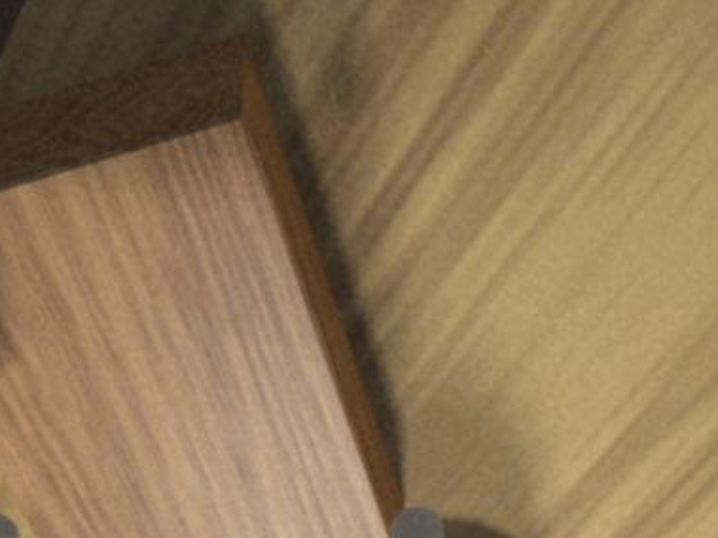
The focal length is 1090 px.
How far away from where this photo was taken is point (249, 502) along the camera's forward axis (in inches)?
7.05

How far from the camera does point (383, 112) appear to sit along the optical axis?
18.3cm

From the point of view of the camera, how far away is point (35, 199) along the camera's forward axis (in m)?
0.15

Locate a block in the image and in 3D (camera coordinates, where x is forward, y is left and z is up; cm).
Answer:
(154, 364), at (16.3, 3.1, -1.5)

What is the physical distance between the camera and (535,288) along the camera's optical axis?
8.01 inches

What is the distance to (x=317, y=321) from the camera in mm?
164

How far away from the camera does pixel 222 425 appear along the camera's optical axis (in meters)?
0.17

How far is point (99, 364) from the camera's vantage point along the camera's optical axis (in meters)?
0.16
